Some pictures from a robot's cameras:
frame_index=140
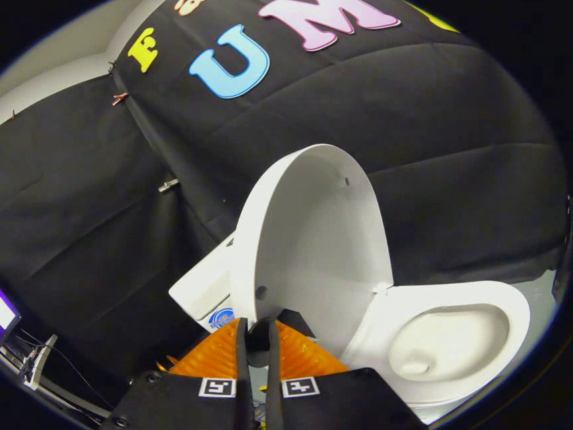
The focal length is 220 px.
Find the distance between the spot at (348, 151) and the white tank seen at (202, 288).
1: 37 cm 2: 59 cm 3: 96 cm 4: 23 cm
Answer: 2
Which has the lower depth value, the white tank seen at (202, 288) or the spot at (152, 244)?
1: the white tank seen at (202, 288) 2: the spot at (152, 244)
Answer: 1
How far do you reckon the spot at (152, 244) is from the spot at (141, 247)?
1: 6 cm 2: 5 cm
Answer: 1
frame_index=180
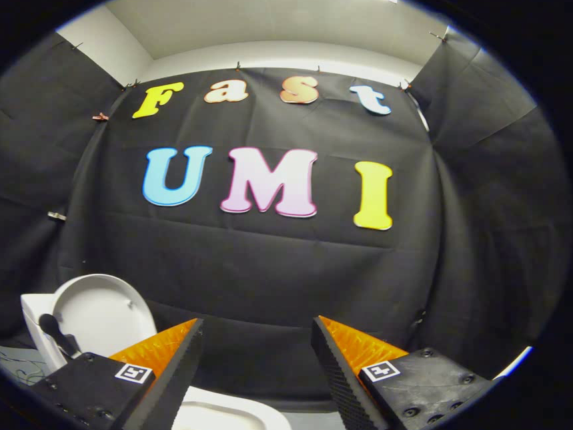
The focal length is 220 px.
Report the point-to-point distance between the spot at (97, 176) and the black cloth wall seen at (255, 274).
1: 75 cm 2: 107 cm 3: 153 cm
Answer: 2
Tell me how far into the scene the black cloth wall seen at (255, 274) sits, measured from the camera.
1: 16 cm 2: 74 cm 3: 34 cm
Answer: 2
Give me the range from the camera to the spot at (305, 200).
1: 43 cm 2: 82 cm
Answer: 2
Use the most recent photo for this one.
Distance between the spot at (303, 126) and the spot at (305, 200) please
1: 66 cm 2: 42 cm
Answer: 2
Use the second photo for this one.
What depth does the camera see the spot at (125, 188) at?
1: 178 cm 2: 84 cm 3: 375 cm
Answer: 2
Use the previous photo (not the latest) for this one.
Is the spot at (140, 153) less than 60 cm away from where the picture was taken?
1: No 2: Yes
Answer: 1
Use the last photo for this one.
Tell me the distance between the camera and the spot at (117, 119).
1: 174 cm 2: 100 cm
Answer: 2
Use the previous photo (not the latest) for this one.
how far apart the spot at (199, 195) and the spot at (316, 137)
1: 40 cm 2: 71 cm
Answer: 2
